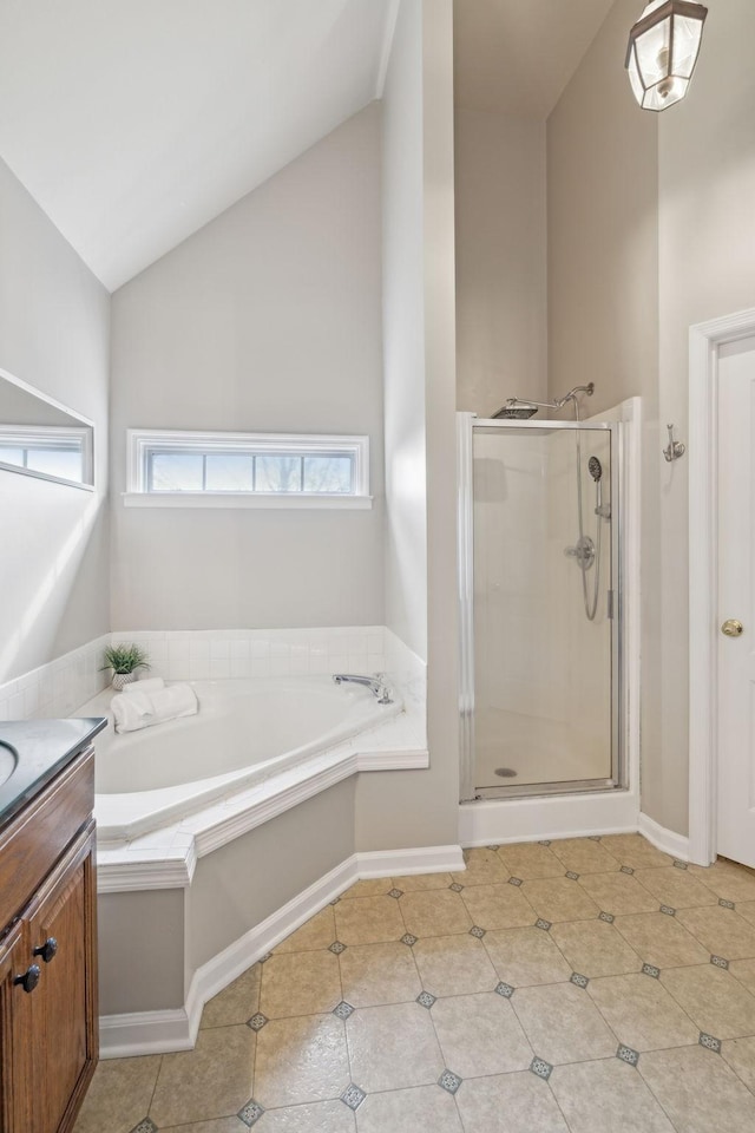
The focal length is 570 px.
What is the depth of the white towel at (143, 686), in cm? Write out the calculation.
Edge pixels: (122, 689), (165, 683)
Actual size ≈ 20.7 cm
Size in pixels = sqrt((165 - 122)^2 + (689 - 683)^2) = 43 px
Distance from the camera = focal length * actual size / size in pixels = 570 * 20.7 / 43 = 274.4 cm
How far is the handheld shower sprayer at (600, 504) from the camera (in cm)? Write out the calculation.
Edge pixels: (594, 456), (604, 519)
Actual size ≈ 29.6 cm
Size in pixels = sqrt((604 - 594)^2 + (519 - 456)^2) = 64 px
Distance from the camera = focal length * actual size / size in pixels = 570 * 29.6 / 64 = 263.6 cm
